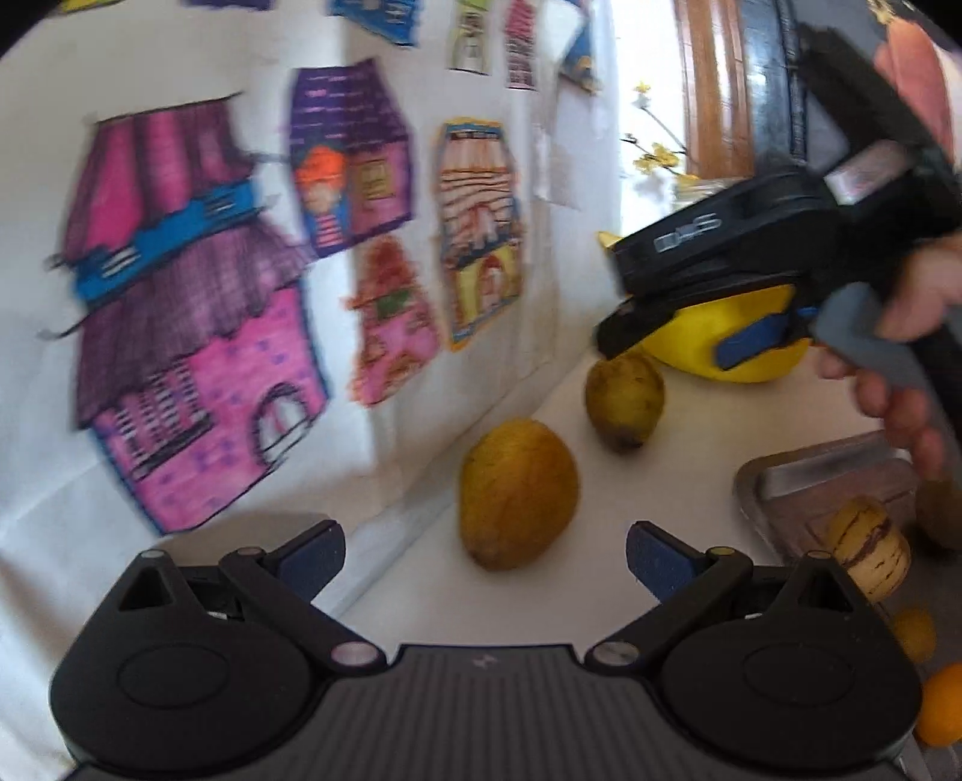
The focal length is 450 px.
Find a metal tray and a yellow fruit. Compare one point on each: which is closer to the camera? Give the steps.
Metal tray: pixel (789, 494), depth ≈ 21.2 cm
Yellow fruit: pixel (519, 476), depth ≈ 17.8 cm
Depths: 17.8 < 21.2
Closer to the camera: yellow fruit
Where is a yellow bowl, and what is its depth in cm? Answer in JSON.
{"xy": [686, 343], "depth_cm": 30.6}
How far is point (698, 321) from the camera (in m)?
0.288
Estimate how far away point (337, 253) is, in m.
0.127
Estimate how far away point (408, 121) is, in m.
0.139
